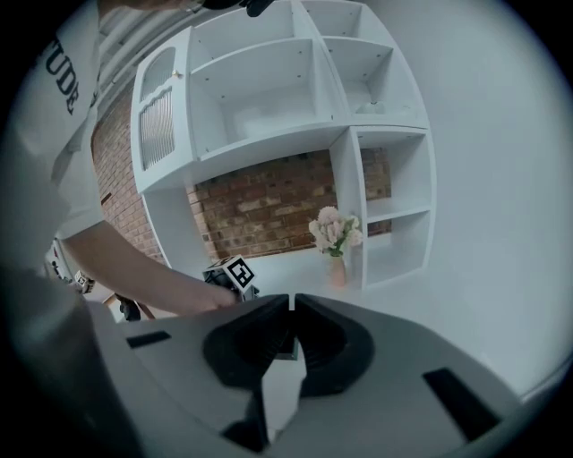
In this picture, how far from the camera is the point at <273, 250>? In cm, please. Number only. 72.5
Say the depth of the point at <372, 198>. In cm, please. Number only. 62.8
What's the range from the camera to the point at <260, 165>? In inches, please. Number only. 23.2
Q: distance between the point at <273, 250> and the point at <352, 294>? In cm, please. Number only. 44.8
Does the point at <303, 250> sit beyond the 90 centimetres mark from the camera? No.
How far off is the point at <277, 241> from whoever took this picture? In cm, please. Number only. 70.8
